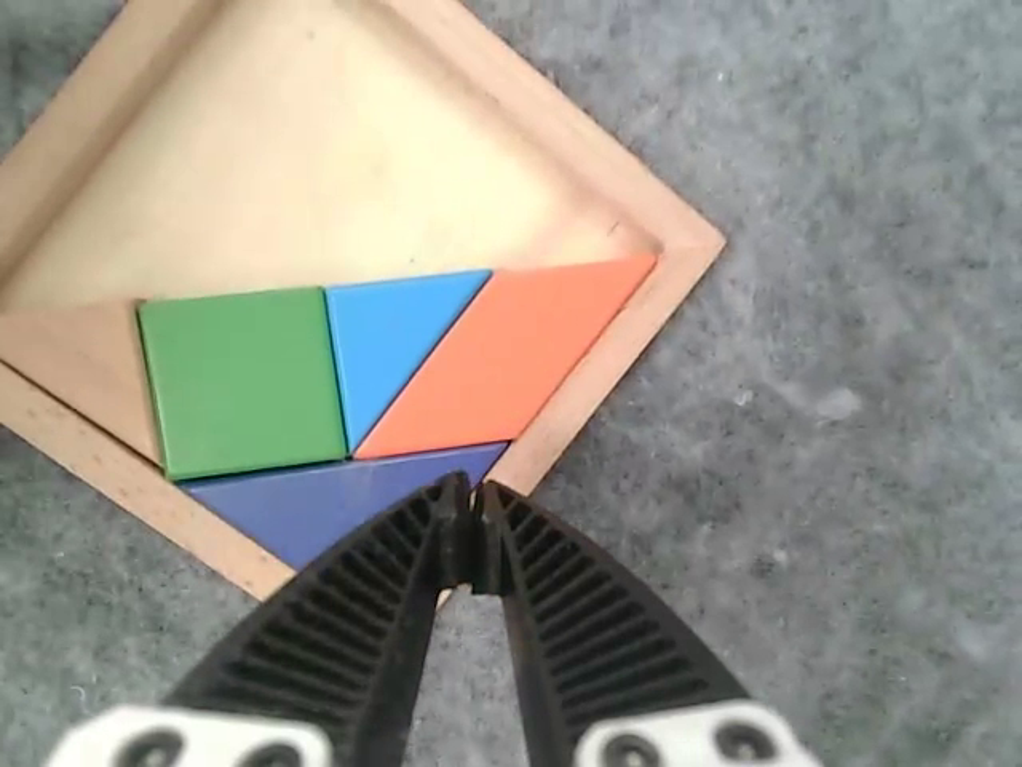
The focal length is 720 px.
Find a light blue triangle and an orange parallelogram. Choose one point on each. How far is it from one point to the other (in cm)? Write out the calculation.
Light blue triangle: pixel (392, 344), depth ≈ 15.3 cm
Orange parallelogram: pixel (503, 360), depth ≈ 15.3 cm
Offset in the image plane ≈ 2.4 cm
Depth offset = 15.3 - 15.3 = 0.0 cm
Total distance = √(offset in the image plane² + depth offset²) = √(2.4² + 0.0²) = 2.4 cm
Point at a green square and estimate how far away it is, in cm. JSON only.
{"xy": [241, 384], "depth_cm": 15.0}
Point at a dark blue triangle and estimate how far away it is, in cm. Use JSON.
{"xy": [337, 504], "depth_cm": 15.3}
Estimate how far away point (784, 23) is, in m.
0.164
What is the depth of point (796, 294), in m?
0.168
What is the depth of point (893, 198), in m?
0.169
